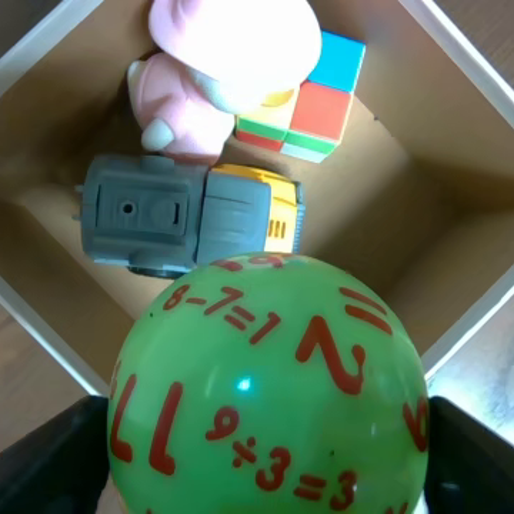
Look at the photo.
Query: Scanning the photo from the right edge inward, does the colourful cube at column 314, row 103 show up later than the pink toy at column 227, row 44?
Result: no
Query: Told to pick the object farther left in the photo, which should the robot choose: the colourful cube at column 314, row 103 or the grey-and-yellow toy truck at column 186, row 214?
Result: the grey-and-yellow toy truck
Query: Cropping in from just one edge, from which edge, bottom or top, would the pink toy at column 227, row 44 survive longer than the grey-and-yellow toy truck at column 186, row 214?
Result: bottom
